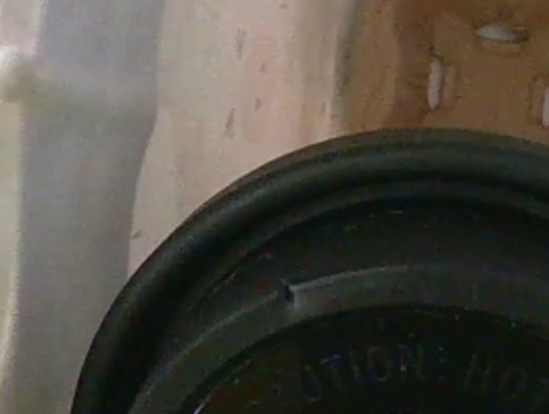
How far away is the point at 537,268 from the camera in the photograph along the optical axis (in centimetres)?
7.6

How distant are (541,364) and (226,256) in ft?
0.123

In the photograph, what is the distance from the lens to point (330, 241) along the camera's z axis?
0.283ft

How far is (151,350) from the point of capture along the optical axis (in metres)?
0.099

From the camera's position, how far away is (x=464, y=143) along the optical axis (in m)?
0.086

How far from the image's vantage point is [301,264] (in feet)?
0.273

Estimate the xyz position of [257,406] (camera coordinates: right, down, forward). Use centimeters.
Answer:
(-0.1, 1.9, 8.0)

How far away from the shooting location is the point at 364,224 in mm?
88

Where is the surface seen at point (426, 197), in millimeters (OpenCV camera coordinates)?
(17, -1, 88)

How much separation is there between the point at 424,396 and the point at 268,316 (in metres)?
0.017

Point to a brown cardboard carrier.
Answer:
[502,55]

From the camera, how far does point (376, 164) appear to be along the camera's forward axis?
8.8cm

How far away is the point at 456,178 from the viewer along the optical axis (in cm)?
8.7
